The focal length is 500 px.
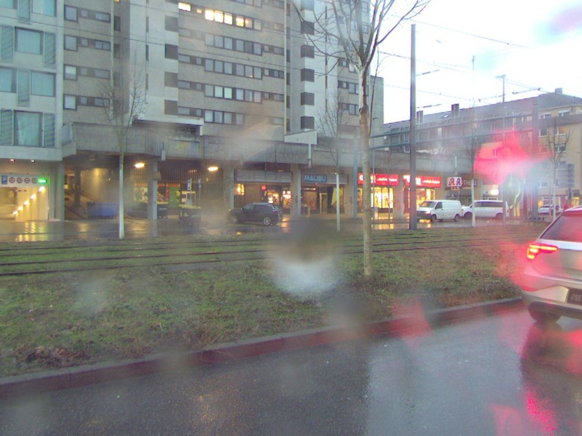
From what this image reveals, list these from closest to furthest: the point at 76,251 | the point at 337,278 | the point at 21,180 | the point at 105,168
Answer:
the point at 337,278
the point at 76,251
the point at 21,180
the point at 105,168

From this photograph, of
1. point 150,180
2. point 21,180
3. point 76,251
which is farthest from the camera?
point 150,180

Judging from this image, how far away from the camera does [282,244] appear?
13651 mm

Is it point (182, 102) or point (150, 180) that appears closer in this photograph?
point (150, 180)

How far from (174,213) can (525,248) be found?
37607 mm

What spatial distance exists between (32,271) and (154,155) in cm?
3143

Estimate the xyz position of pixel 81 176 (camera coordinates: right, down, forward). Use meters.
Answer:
(-24.50, -4.68, 55.71)

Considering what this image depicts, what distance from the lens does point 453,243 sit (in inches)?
578

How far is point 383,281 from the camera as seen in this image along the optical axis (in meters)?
7.94

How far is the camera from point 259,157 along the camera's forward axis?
142 feet

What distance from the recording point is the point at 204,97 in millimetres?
54154

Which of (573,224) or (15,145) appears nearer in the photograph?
(573,224)

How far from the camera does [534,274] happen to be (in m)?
5.94

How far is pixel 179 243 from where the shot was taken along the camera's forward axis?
1317cm

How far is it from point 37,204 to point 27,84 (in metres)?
10.7

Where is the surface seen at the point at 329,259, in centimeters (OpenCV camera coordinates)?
(74, 79, 1040)

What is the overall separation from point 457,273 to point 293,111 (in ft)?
177

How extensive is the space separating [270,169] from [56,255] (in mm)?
36737

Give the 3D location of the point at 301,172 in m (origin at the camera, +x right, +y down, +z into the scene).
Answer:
(0.93, -4.28, 48.67)

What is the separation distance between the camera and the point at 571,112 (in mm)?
85917

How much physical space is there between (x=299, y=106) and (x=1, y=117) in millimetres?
35792

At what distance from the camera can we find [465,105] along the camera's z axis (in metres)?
28.5
